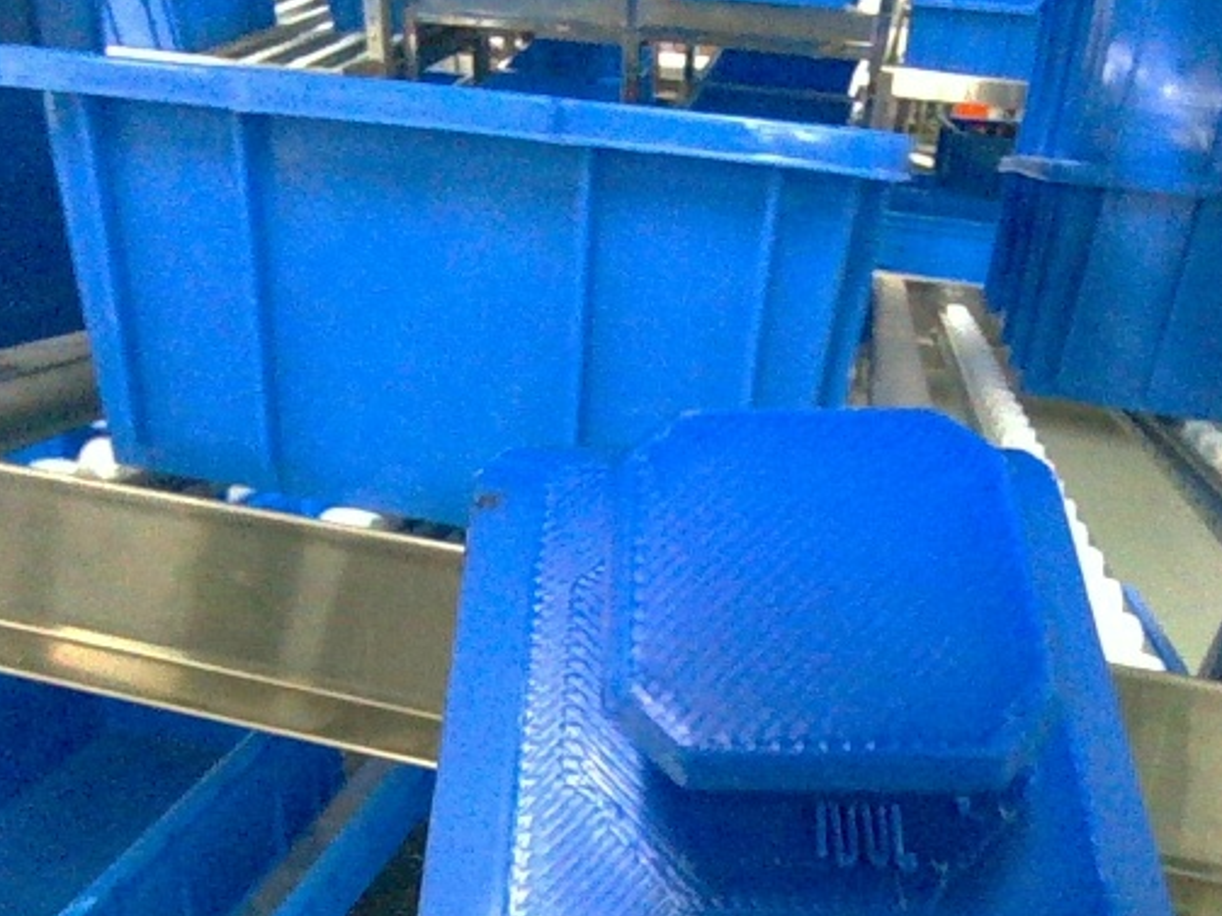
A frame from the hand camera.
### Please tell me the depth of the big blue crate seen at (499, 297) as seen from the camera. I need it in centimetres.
37.0 cm

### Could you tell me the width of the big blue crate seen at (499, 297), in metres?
0.167 m

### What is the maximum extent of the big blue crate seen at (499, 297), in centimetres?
31.6 cm

